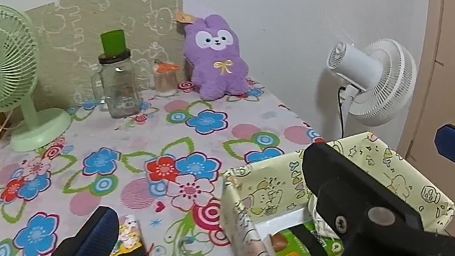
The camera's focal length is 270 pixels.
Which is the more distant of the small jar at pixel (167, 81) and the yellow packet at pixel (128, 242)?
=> The small jar
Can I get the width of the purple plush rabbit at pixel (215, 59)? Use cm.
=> 12 cm
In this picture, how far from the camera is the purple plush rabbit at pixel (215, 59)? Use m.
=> 0.60 m
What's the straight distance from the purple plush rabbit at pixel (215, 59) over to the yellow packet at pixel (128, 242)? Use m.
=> 0.45 m
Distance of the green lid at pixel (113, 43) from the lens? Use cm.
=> 49 cm
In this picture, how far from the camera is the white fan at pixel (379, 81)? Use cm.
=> 70 cm
